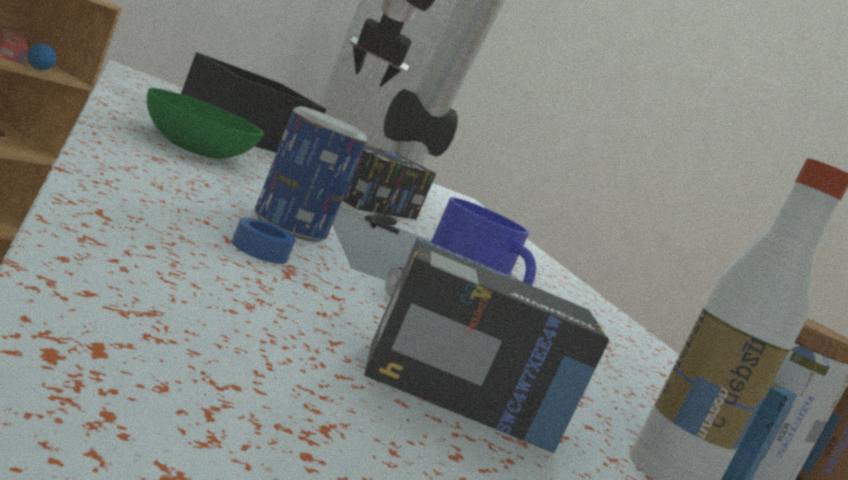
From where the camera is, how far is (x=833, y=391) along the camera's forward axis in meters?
0.607

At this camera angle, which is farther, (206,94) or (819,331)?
(206,94)

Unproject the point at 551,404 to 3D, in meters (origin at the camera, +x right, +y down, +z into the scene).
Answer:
(0.079, 0.102, 0.519)

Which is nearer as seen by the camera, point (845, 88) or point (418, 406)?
point (418, 406)

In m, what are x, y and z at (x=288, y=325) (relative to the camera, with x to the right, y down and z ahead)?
(-0.088, 0.056, 0.547)

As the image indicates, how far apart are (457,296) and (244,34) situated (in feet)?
10.688

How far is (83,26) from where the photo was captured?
190.9cm

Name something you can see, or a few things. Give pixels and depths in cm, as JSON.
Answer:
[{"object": "bottle", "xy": [740, 339], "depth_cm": 53.2}]

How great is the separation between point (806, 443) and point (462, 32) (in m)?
0.850

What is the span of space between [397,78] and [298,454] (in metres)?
3.044

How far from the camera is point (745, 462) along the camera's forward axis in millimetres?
582

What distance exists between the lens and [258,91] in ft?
3.730

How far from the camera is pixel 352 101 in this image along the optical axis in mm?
3318

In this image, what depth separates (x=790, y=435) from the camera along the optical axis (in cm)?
60.9

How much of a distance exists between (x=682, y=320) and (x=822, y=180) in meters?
3.476

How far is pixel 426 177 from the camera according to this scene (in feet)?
3.663

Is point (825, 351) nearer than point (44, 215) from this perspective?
No

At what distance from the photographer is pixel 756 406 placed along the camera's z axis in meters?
0.546
